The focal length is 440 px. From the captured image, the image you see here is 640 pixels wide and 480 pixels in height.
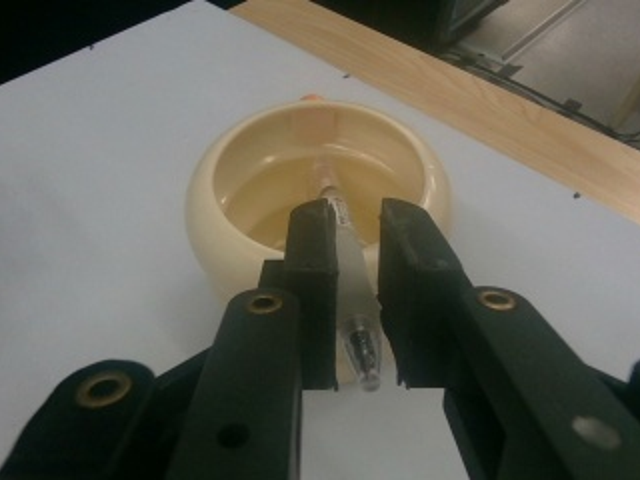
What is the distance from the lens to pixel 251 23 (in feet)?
1.394

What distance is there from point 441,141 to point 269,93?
144mm

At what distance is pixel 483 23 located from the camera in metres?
2.166

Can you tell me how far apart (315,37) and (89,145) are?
252 mm

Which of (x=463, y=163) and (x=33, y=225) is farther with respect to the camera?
(x=463, y=163)

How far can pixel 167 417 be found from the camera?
2.45 inches

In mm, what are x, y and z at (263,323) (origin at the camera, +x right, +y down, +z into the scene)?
(-9, 13, 69)

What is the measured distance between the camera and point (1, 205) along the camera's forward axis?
0.929 ft

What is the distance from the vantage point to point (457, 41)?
2064mm

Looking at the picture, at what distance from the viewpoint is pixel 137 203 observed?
0.935 ft

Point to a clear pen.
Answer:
(353, 271)

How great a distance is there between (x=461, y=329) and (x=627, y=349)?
8.40 inches

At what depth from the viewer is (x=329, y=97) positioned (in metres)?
0.355

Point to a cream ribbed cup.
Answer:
(231, 201)

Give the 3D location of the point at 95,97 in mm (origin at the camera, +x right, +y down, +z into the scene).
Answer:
(-183, -117, 354)

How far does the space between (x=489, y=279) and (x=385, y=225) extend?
177 millimetres

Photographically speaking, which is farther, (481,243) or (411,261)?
(481,243)

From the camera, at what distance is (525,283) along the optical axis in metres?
0.250

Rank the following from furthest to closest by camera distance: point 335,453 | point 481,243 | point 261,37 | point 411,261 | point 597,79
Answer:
point 597,79 > point 261,37 > point 481,243 > point 335,453 > point 411,261
